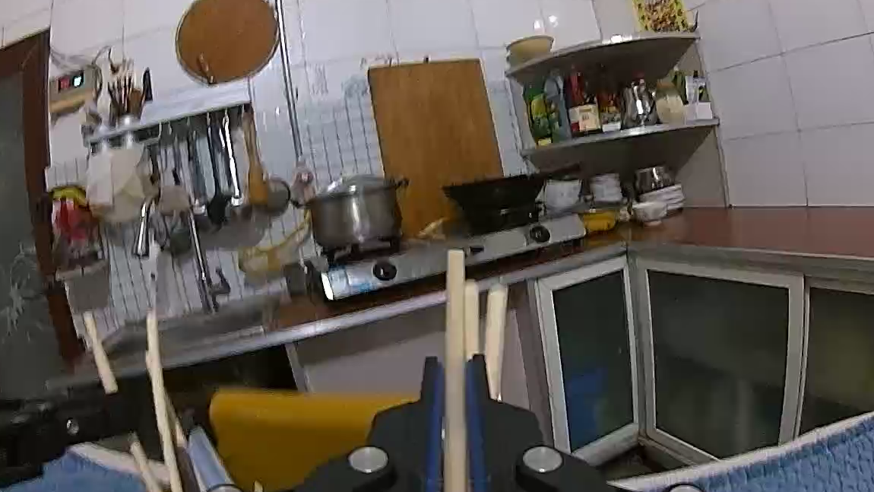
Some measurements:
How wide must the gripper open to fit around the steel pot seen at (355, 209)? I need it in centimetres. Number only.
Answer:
23.2
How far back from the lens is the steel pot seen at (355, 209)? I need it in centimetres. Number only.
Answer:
116.0
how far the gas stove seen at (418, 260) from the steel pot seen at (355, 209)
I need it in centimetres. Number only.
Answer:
21.5
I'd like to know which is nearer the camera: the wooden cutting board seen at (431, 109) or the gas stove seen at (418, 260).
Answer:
gas stove
